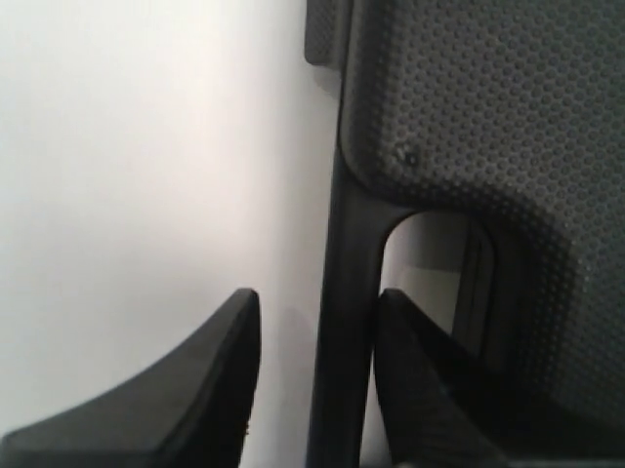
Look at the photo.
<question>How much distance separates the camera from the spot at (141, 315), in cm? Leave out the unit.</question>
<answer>15.5</answer>
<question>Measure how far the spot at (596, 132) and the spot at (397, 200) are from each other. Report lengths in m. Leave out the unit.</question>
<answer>0.034</answer>
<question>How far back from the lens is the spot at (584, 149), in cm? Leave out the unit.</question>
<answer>8.0</answer>
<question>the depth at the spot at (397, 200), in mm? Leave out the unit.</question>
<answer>88</answer>
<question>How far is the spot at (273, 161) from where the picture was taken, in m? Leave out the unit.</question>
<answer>0.142</answer>
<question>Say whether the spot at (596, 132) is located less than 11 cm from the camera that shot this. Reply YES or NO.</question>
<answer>YES</answer>
